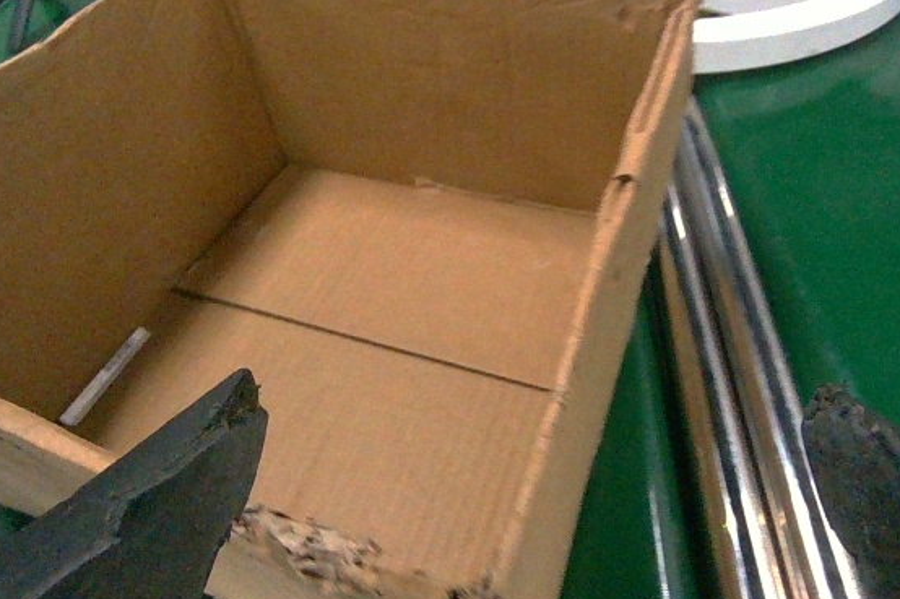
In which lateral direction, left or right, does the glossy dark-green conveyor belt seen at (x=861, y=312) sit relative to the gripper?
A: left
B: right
B: right

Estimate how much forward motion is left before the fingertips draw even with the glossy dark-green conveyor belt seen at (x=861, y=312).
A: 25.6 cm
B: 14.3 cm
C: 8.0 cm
A: 25.6 cm

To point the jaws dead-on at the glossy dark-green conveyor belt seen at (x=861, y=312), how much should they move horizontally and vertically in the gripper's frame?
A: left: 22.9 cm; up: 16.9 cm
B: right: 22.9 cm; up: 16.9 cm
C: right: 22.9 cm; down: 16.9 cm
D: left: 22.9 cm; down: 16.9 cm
C: right: 22.9 cm; down: 16.9 cm

